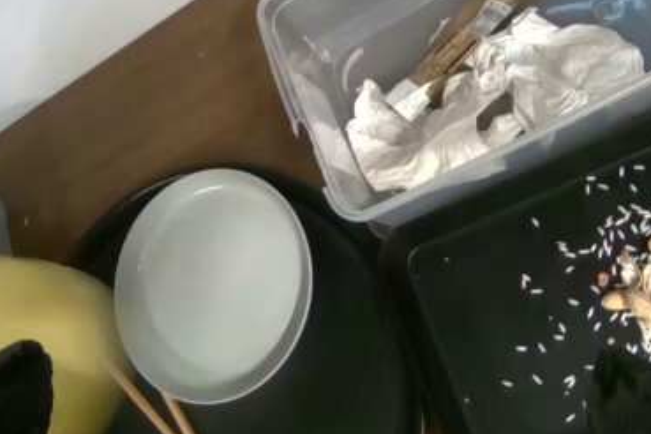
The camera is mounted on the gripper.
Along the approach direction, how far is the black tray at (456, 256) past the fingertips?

Approximately 27.1 centimeters

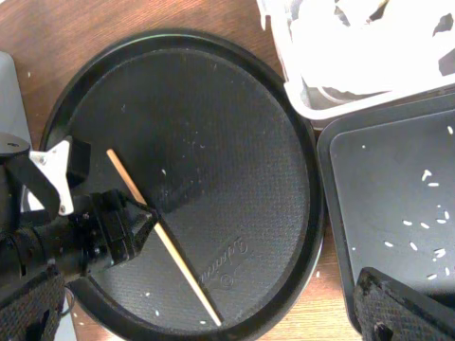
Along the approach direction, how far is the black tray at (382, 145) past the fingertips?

Approximately 18.4 centimeters

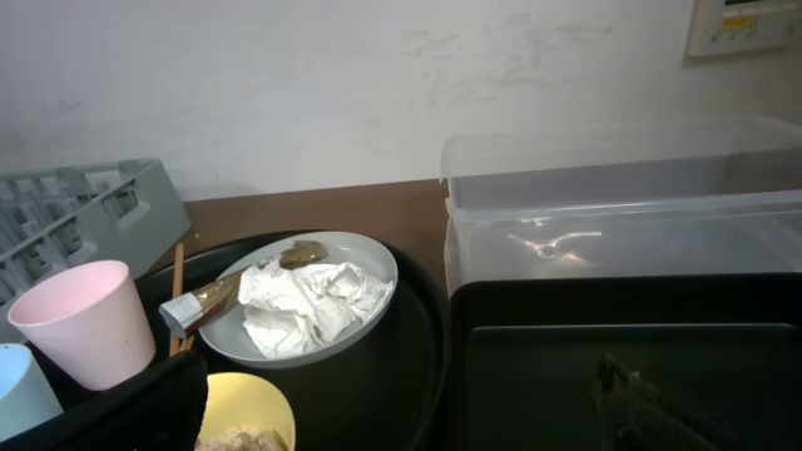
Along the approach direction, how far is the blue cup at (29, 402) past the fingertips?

Approximately 9.9 centimeters

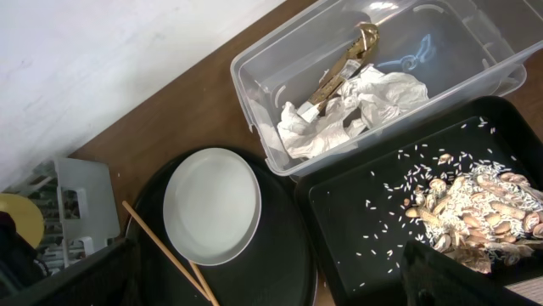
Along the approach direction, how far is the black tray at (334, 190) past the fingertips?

Approximately 26.1 centimeters

